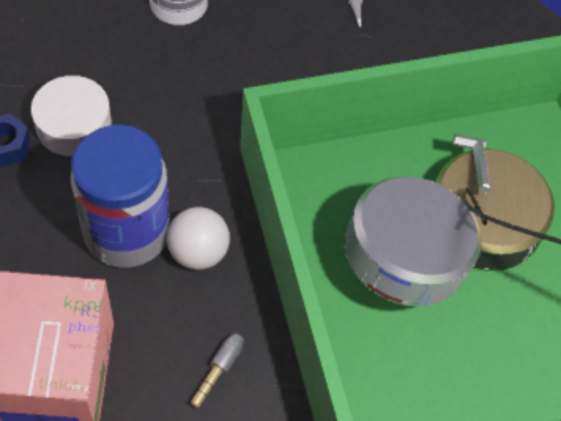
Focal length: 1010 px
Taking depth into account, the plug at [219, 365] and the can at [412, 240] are 5.9 in apart.
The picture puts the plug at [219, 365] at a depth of 25.9 in.
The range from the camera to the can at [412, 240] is 25.2 in.
